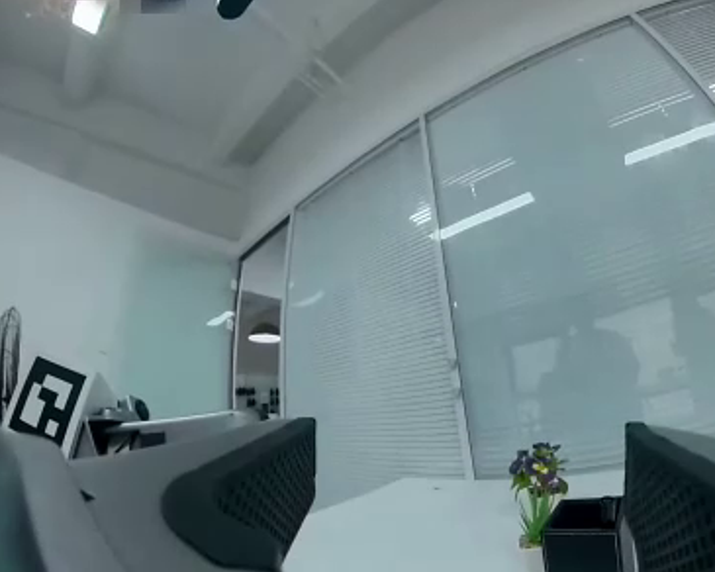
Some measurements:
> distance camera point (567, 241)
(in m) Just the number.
0.700
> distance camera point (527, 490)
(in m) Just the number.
0.392
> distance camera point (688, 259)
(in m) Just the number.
0.430
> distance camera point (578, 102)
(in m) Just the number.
0.736
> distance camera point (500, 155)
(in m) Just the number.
0.943
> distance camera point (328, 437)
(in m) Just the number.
1.294
